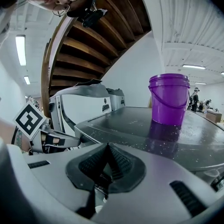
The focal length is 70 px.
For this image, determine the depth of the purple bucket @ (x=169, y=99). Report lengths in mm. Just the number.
172
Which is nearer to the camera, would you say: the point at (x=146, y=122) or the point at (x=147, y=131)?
point at (x=147, y=131)
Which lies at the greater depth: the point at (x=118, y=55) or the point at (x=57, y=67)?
point at (x=118, y=55)
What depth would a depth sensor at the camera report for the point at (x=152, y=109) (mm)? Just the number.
258
